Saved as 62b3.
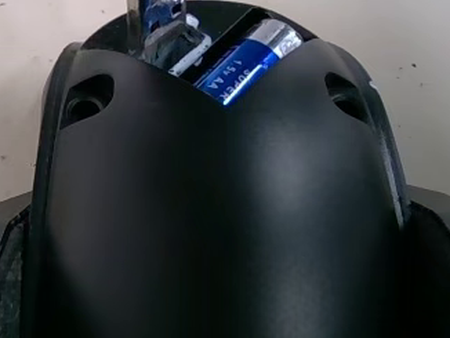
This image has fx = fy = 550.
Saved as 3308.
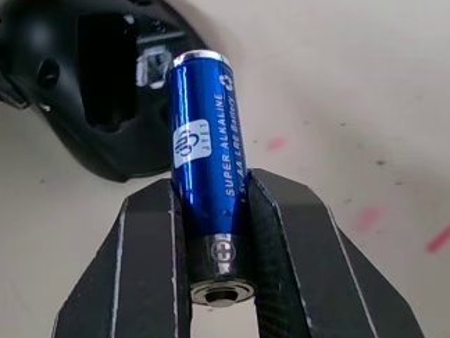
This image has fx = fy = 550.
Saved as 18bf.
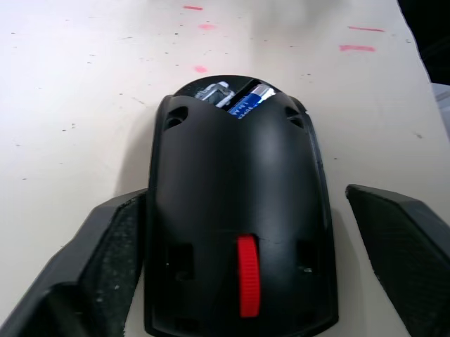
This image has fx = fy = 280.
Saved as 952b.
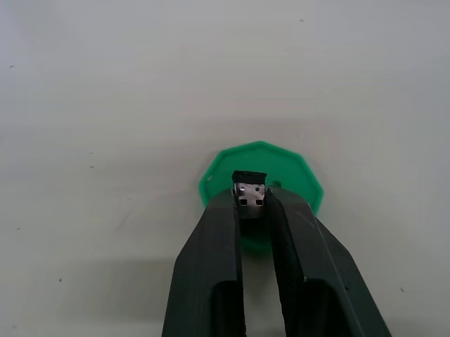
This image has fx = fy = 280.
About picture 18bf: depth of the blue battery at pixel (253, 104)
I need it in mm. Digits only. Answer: 107
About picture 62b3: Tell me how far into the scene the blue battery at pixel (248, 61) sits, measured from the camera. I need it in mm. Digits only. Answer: 93
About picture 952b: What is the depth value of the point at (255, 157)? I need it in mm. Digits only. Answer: 127
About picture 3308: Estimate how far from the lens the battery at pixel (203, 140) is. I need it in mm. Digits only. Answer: 99
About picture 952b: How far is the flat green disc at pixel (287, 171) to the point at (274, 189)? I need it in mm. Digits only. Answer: 32
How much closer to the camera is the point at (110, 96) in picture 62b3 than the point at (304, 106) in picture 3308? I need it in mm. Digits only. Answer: 88
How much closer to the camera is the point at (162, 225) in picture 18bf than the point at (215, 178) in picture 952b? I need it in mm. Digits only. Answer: 41
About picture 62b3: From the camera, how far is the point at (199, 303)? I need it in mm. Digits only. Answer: 74
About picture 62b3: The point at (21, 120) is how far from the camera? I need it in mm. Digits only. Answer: 112
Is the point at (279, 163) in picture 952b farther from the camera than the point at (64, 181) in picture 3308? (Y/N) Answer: N
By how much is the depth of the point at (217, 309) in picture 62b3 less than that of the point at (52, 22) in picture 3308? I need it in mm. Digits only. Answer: 106
